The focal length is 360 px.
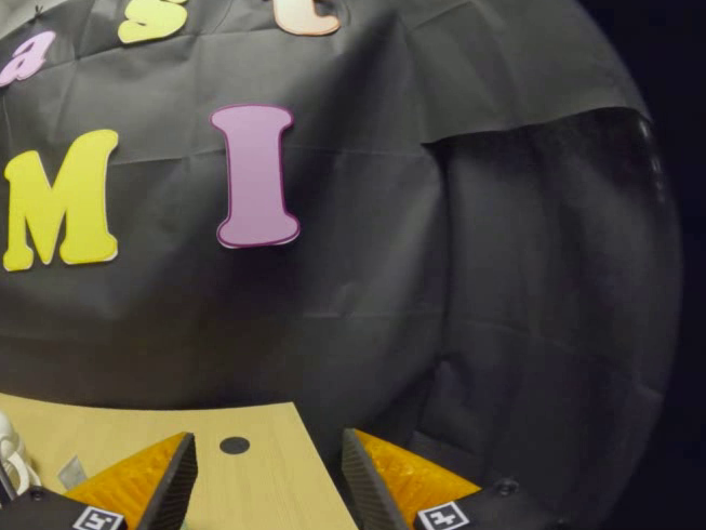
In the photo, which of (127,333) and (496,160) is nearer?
(127,333)

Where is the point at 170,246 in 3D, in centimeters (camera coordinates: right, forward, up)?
(-33.8, 56.7, 4.4)

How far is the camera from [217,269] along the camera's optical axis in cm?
60.7

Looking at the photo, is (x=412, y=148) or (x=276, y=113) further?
(x=412, y=148)

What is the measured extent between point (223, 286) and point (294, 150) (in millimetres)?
343

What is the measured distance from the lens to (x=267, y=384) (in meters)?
0.686

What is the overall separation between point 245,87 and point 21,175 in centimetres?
58.1

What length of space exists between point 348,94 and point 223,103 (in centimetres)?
29.3

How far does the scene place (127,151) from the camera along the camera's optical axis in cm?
54.7

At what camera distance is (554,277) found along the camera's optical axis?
0.659 meters

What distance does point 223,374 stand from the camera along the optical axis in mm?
646

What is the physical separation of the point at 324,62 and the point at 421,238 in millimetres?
534

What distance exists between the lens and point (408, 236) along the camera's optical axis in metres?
0.803

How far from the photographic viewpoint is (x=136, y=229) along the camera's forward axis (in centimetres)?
55.3

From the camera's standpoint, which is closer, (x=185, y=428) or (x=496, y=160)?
(x=185, y=428)

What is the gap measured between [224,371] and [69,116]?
0.778 metres

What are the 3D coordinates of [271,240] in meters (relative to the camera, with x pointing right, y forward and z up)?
(-0.152, 0.631, 0.053)

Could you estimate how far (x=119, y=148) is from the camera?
0.543m

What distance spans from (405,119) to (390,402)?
0.831 meters

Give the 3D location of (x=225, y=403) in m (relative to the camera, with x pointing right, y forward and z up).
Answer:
(-0.270, 0.655, -0.352)

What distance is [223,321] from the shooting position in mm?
629
